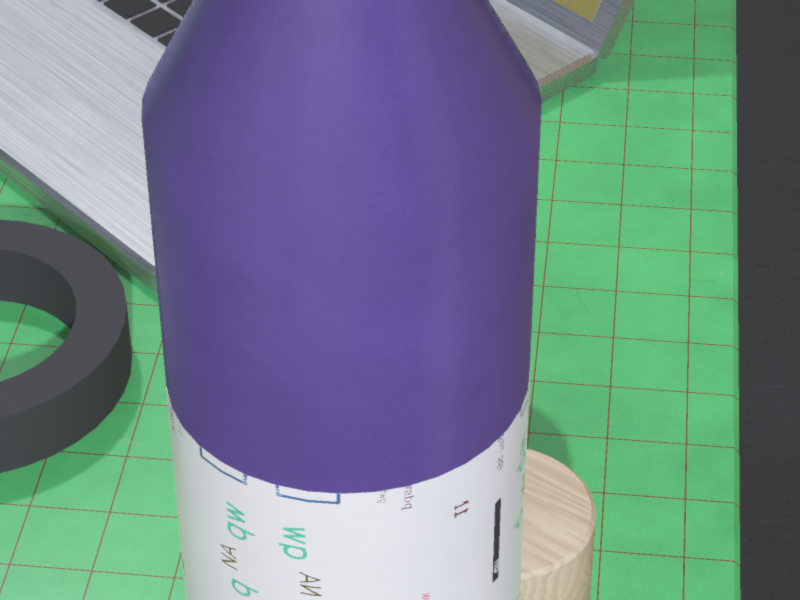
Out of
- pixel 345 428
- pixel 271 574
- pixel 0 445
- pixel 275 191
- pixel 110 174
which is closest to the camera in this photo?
pixel 275 191

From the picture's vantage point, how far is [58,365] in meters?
0.738

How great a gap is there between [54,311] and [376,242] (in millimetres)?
356

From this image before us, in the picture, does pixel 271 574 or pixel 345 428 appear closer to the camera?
pixel 345 428

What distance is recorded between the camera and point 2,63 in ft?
2.962

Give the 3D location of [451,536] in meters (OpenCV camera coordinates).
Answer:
(0.012, 0.056, 0.522)

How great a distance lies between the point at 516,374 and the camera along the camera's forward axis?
51.3 centimetres

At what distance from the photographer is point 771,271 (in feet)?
6.849

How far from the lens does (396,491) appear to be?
1.655 ft

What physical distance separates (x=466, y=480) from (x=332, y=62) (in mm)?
115

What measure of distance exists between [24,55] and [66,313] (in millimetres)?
163

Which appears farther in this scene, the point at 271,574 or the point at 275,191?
the point at 271,574

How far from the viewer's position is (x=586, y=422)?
0.751 m

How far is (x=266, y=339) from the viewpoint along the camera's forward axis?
18.81 inches

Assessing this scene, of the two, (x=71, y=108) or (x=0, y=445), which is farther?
(x=71, y=108)

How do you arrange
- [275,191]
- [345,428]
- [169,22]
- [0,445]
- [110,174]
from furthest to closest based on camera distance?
1. [169,22]
2. [110,174]
3. [0,445]
4. [345,428]
5. [275,191]

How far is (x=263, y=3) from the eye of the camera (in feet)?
1.475

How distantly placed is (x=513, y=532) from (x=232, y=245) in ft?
0.409

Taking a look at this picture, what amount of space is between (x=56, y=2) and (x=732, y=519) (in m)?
0.391

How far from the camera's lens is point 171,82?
472 millimetres

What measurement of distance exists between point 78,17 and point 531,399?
0.291 meters

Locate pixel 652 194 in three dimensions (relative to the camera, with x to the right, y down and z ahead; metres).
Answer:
(0.097, -0.041, 0.852)

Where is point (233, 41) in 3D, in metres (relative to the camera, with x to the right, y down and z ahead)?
(-0.034, -0.053, 0.455)
